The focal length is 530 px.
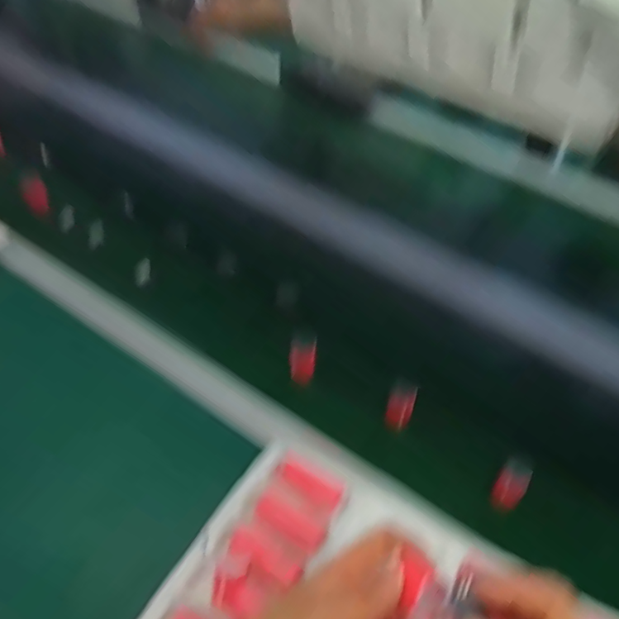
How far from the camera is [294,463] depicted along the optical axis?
52.1 cm

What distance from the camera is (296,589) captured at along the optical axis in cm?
33.2

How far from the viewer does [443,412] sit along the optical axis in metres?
0.945

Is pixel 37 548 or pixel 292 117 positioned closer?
pixel 37 548

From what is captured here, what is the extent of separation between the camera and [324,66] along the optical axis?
47.69 inches

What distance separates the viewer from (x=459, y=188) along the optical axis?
1.335 m

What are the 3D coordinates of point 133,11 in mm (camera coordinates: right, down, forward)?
(-465, -789, 1578)

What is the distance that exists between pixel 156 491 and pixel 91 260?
37.4cm

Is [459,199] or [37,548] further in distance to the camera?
[459,199]

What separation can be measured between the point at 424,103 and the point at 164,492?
2.911 feet

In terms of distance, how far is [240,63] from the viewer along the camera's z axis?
1330 millimetres

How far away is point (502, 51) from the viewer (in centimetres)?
22.6

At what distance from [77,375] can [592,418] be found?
2.610 ft

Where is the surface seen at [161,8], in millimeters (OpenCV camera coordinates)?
(-383, -786, 1549)

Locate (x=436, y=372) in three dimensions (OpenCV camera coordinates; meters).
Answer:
(0.239, 0.119, 0.961)

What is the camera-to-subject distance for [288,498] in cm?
50.2

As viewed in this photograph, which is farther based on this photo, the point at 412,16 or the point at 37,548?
the point at 37,548

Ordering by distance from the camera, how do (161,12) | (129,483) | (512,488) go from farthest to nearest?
(161,12), (129,483), (512,488)

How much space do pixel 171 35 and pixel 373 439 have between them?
4.158 ft

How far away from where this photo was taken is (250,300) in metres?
0.896

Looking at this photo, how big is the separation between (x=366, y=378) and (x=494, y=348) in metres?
0.241

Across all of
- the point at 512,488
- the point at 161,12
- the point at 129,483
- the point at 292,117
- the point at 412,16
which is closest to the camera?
the point at 412,16

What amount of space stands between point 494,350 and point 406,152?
61.7cm
